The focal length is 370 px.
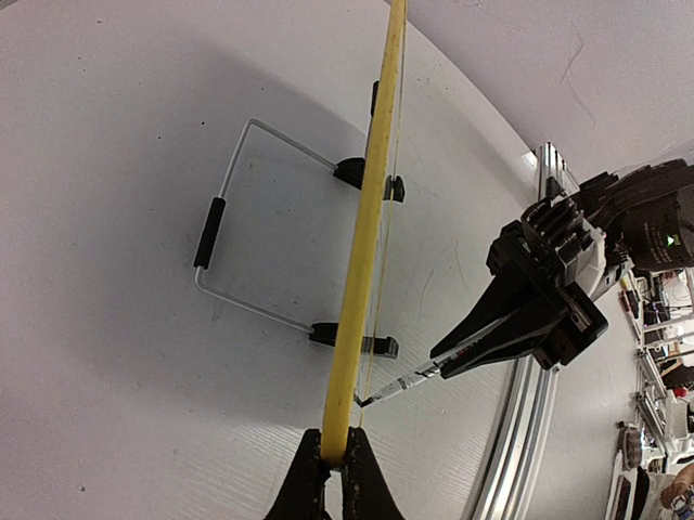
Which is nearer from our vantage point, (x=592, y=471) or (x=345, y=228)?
(x=345, y=228)

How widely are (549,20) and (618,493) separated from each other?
2.873ft

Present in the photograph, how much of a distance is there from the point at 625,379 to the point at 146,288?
86.2 centimetres

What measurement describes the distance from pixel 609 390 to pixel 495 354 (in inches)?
21.05

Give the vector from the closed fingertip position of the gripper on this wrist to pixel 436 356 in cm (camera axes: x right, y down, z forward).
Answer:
(6.3, 1.5, 13.2)

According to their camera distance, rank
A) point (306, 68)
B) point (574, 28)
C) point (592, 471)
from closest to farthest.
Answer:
1. point (306, 68)
2. point (592, 471)
3. point (574, 28)

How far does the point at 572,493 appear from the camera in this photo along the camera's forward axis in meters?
0.39

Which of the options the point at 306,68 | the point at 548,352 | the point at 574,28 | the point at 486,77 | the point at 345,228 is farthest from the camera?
the point at 486,77

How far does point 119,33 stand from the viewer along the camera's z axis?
0.28 m

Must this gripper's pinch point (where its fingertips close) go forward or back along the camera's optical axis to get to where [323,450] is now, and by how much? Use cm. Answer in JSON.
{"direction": "back", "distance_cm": 1.8}

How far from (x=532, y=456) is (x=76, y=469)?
0.46 m

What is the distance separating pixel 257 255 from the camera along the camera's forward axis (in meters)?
0.28

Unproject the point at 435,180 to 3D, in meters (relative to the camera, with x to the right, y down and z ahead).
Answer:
(0.119, -0.089, 0.433)

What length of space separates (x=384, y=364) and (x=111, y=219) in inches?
9.76

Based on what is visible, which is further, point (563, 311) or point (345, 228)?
point (345, 228)

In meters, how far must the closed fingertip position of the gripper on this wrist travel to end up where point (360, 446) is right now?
0.01

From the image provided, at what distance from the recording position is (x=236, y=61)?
337 millimetres

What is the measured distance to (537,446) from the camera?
0.36m

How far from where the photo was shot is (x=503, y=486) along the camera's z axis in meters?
0.32

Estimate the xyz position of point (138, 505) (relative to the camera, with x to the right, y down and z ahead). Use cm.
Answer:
(-12.8, 16.2, 17.5)

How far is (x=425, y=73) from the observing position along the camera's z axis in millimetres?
526

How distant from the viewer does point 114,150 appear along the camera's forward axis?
0.24m

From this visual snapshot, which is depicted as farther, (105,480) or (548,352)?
(548,352)

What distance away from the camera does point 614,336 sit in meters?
0.60

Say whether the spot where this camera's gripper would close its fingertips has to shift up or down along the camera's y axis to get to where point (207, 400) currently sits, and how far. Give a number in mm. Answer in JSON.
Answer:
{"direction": "down", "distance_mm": 47}

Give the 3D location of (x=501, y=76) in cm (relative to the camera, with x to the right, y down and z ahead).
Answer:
(31.6, -34.1, 60.9)

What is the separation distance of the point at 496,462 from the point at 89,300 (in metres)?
0.41
